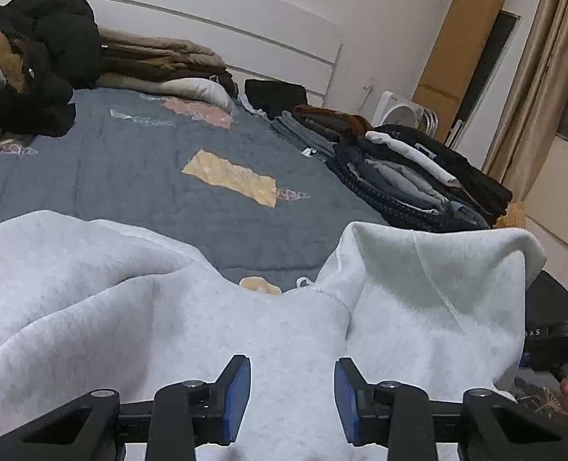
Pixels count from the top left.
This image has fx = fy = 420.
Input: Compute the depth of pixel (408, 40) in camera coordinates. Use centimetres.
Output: 201.3 centimetres.
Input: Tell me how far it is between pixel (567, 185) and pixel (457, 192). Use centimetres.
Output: 99.4 centimetres.
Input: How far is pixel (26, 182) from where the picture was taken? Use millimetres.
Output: 501 millimetres.
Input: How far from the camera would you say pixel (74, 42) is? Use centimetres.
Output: 105.5 centimetres.
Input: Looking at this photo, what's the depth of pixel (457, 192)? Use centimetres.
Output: 85.7 centimetres.
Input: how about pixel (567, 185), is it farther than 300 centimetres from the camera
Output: No.
